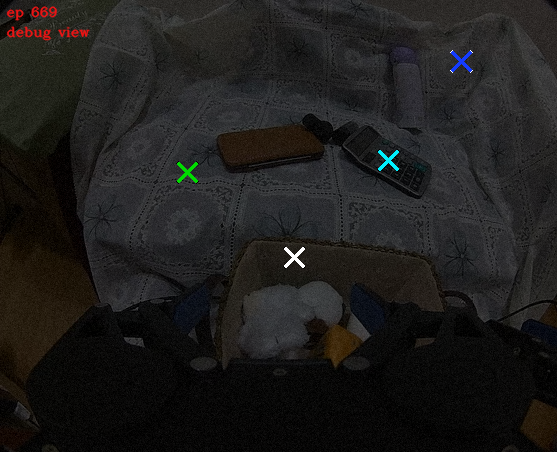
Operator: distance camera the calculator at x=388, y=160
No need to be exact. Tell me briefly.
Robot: 37 cm or so.
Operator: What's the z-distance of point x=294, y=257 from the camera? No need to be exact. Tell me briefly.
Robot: 28 cm, roughly.
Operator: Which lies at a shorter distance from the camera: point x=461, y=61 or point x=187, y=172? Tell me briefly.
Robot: It's point x=187, y=172.
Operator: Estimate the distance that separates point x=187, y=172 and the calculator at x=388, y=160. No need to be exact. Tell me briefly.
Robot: Best guess: 30 cm.
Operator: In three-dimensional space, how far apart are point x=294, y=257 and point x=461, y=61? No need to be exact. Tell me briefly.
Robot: I'd say 57 cm.
